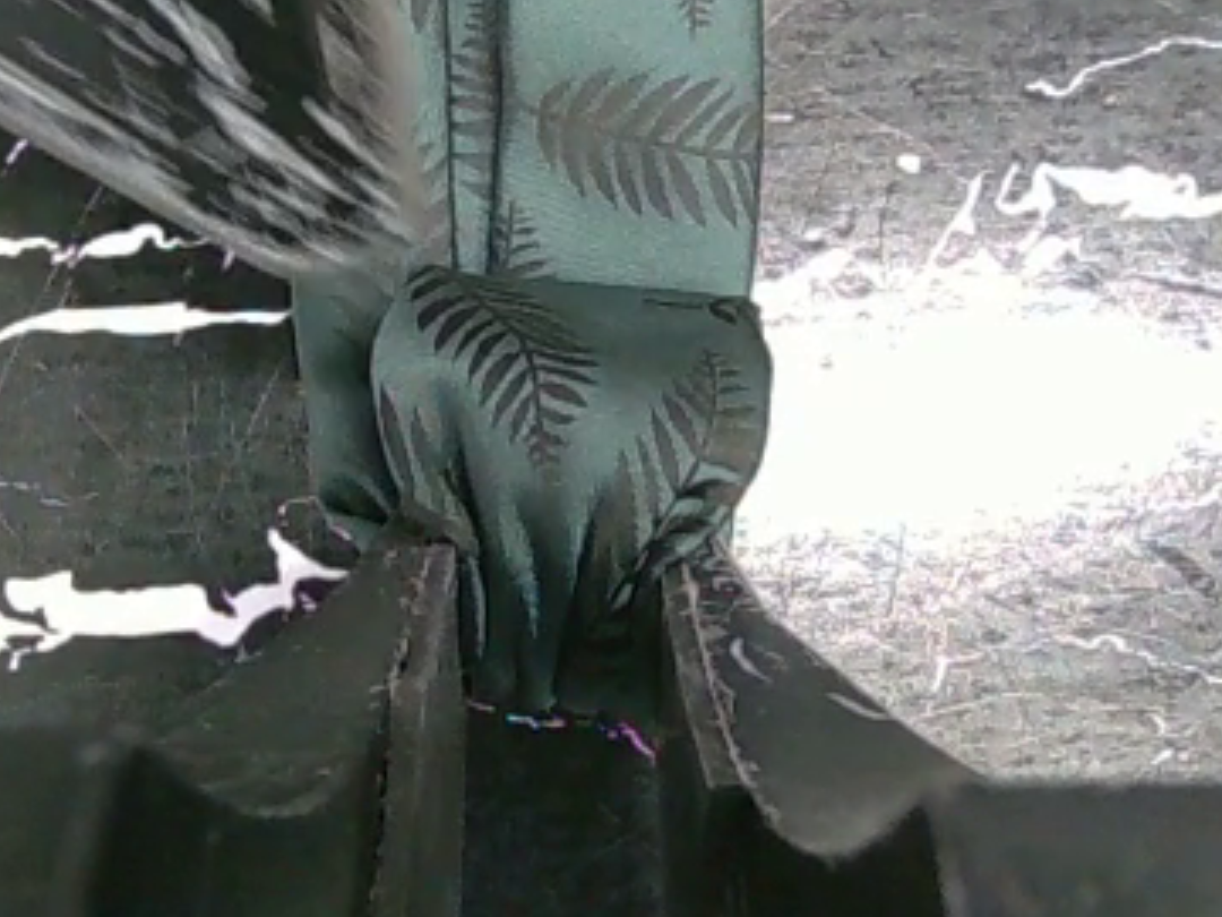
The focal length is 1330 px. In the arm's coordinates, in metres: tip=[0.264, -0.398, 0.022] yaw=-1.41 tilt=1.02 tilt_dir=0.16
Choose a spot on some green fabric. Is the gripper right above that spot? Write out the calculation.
Green fabric: at (544, 395)
Going straight down, the gripper lands at: (575, 537)
Error right in the picture ≈ -0.003 m
Error up in the picture ≈ 0.013 m
Picture right, in the arm's axes = (cos(yaw), sin(yaw)) = (cos(-1.41), sin(-1.41)) = (0.160, -0.987)
Picture up, in the arm's axes = (-sin(yaw), cos(yaw)) = (0.987, 0.160)
Move = error right × picture right + error up × picture up = -0.003 × (0.160, -0.987) + 0.013 × (0.987, 0.160) = (0.012, 0.005) m
Target = tip + move = (0.264, -0.398) + (0.012, 0.005) = (0.276, -0.393) m
Distance to move = √(0.012² + 0.005²) = 0.013 m
Lined up (within 0.02 m)? 0.013 < 0.02, so yes
